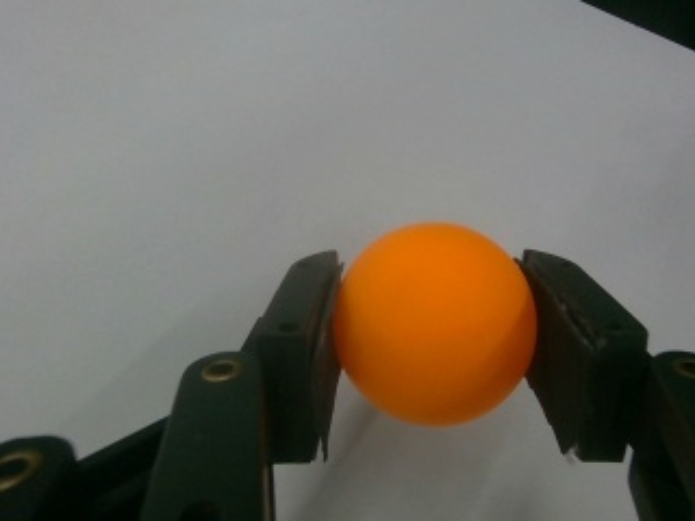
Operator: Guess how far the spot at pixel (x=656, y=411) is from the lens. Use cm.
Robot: About 6.0 cm from the camera.
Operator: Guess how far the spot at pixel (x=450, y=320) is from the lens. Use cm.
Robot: About 6.7 cm from the camera.
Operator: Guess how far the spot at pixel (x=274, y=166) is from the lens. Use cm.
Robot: About 18.5 cm from the camera.
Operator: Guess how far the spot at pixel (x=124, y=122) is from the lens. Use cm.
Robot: About 19.1 cm from the camera.
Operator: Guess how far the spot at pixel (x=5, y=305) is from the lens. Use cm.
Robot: About 14.3 cm from the camera.
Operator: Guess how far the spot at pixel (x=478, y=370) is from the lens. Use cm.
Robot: About 6.8 cm from the camera.
